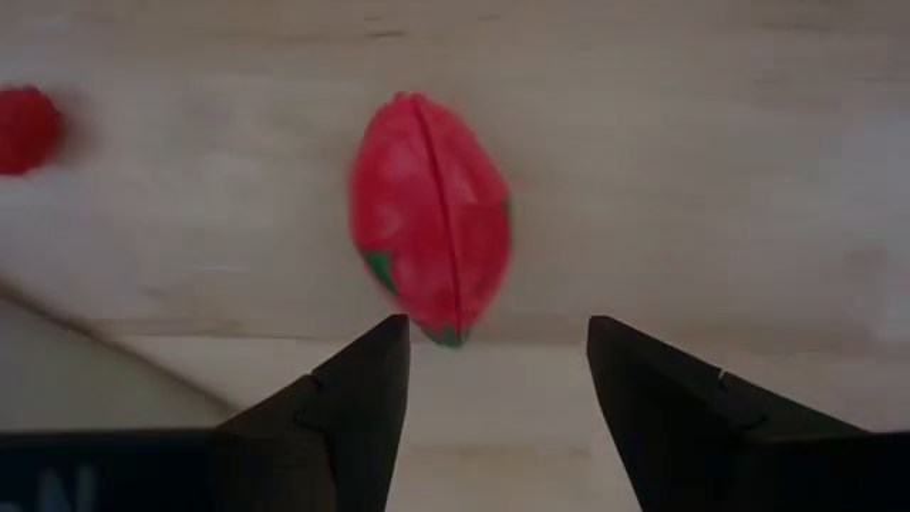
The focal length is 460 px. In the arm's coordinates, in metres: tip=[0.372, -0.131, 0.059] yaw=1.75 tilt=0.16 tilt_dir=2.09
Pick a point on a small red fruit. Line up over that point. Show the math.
Small red fruit: at (26, 128)
Where the gripper would land: (480, 302)
Error right in the image ≈ -0.132 m
Error up in the image ≈ 0.048 m
Image right, in the arm's axes = (cos(yaw), sin(yaw)) = (cos(1.75), sin(1.75)) = (-0.178, 0.984)
Image up, in the arm's axes = (-sin(yaw), cos(yaw)) = (-0.984, -0.178)
Move = error right · image right + error up · image up = -0.132 · (-0.178, 0.984) + 0.048 · (-0.984, -0.178) = (-0.024, -0.138) m
New position = tip + move = (0.372, -0.131) + (-0.024, -0.138) = (0.348, -0.269) m
Length of the move = √((-0.024)² + (-0.138)²) = 0.140 m
Lined up before the move (within 0.02 m)? 0.140 ≥ 0.02, so no
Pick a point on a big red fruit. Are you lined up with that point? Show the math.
Big red fruit: at (430, 214)
Where the gripper would land: (480, 302)
Error right in the image ≈ -0.013 m
Error up in the image ≈ 0.027 m
Image right, in the arm's axes = (cos(yaw), sin(yaw)) = (cos(1.75), sin(1.75)) = (-0.178, 0.984)
Image up, in the arm's axes = (-sin(yaw), cos(yaw)) = (-0.984, -0.178)
Move = error right · image right + error up · image up = -0.013 · (-0.178, 0.984) + 0.027 · (-0.984, -0.178) = (-0.024, -0.018) m
New position = tip + move = (0.372, -0.131) + (-0.024, -0.018) = (0.348, -0.149) m
Length of the move = √((-0.024)² + (-0.018)²) = 0.030 m
Lined up (within 0.02 m)? 0.030 ≥ 0.02, so no
